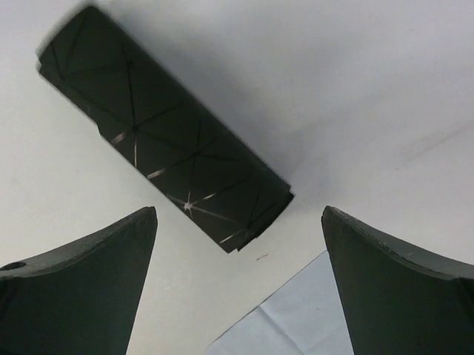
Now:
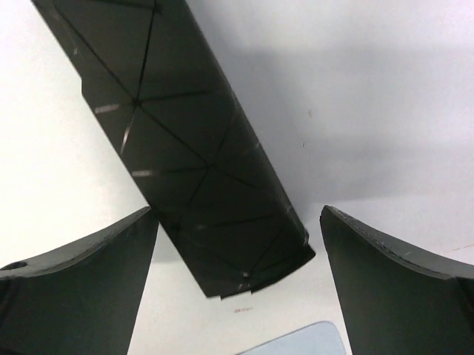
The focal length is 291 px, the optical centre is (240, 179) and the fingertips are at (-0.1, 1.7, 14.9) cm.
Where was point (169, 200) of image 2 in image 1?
[176, 186]
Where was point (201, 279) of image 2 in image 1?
[218, 239]
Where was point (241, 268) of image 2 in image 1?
[241, 220]
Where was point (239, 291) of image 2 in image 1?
[249, 240]
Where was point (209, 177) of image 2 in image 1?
[198, 161]
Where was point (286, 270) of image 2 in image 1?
[277, 212]
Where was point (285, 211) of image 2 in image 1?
[261, 172]
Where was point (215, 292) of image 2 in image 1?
[232, 247]
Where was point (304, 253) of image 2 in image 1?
[285, 196]
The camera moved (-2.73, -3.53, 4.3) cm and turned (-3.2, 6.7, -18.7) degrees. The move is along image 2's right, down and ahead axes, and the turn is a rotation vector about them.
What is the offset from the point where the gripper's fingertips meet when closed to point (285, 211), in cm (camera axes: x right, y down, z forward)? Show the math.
Match in image 1: (261, 172)
Lens distortion: small
With the camera's turn undone = (261, 172) rotated by (3.2, -6.7, 18.7) degrees = (231, 158)
Disparity in x = 231 - 285 = -54 px
Pixels from centre = 231 - 240 = -9 px
Depth = (focal length * move right - pixels from centre * move ahead) / disparity = (291 * (-2.73) - (-9) * 4.3) / (-54) = (-794.43 - (-38.7)) / (-54) = -755.73 / (-54) = 14.0 cm
Right of the camera = (x - centre x) * depth / focal length = (285 - 240) * 14.0 / 291 = 2.2 cm
Down from the camera = (y - centre y) * depth / focal length = (211 - 179) * 14.0 / 291 = 1.5 cm
Offset = (right, down, depth) - fingertips = (2.2, 1.5, 14.0) - (-0.1, 1.7, 14.9) = (2.3, -0.2, -0.9) cm
Would closing now pinch that exact spot? maybe
